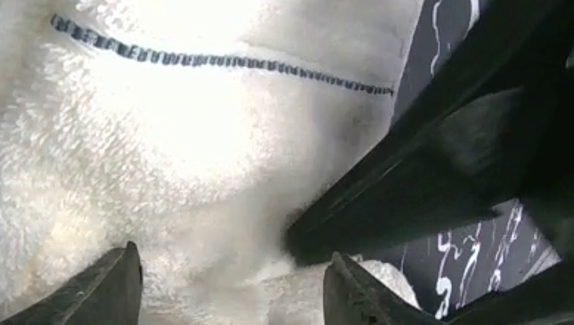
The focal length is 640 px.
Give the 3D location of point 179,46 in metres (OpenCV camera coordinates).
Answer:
(-0.022, -0.023, 0.126)

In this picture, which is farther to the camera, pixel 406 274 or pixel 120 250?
pixel 406 274

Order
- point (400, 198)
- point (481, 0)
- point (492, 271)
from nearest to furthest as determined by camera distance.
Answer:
point (400, 198), point (481, 0), point (492, 271)

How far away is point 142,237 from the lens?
140 mm

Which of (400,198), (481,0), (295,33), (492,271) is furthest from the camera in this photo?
(492,271)

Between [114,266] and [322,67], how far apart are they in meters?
0.080

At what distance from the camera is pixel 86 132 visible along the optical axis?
116mm

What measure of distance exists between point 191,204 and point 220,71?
0.103 ft

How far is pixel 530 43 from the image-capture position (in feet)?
0.510

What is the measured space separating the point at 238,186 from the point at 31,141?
0.059 metres

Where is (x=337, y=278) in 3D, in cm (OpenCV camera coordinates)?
(1.0, 2.3, 12.7)

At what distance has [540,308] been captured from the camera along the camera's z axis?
13.8cm

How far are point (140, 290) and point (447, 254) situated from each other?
264mm

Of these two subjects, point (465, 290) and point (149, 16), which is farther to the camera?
point (465, 290)

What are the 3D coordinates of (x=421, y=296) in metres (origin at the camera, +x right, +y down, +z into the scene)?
(0.074, 0.074, 0.359)

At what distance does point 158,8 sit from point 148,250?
0.055 meters

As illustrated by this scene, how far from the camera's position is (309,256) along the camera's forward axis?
7.31 inches

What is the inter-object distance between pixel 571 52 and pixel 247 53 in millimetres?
83

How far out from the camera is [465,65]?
0.164 meters

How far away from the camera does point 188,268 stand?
0.154 metres

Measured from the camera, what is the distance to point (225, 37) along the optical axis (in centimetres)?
13.7

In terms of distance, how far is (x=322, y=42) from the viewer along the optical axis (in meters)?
0.171

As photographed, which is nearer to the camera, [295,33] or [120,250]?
[120,250]
